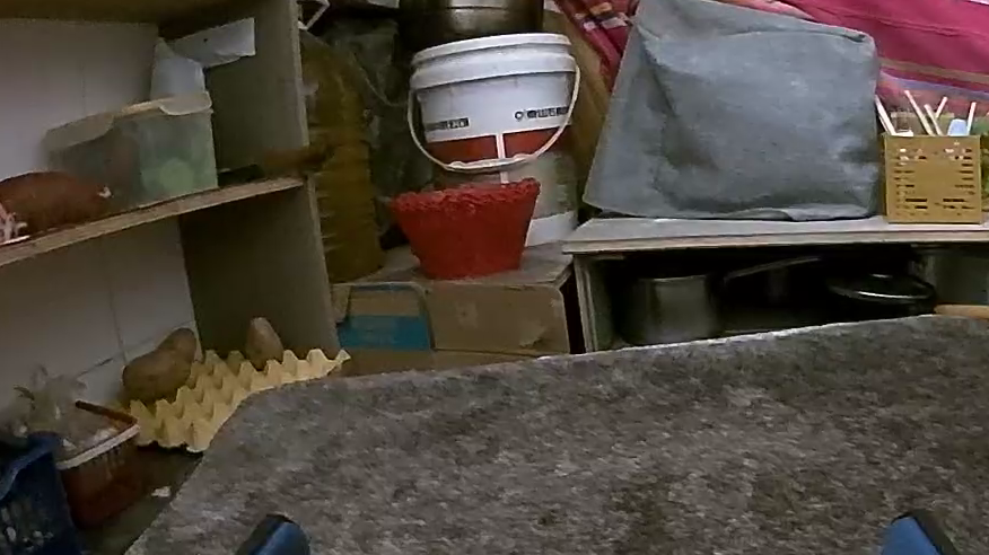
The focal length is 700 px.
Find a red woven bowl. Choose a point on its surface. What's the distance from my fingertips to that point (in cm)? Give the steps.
Where the fingertips would meet: at (589, 509), depth ≈ 13.1 cm
Red woven bowl: at (469, 230), depth ≈ 98.2 cm
Ahead = object depth - fingertip depth = 98.2 - 13.1 = 85.1 cm
Right of the fingertips ≈ -17.4 cm
Down from the fingertips ≈ -17.3 cm
Total distance = sqrt(ahead^2 + right^2 + down^2) = sqrt(85.1^2 + (-17.4)^2 + (-17.3)^2) = 88.6 cm
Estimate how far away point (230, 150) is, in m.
0.90
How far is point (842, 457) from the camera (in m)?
0.43
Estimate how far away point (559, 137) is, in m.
1.21
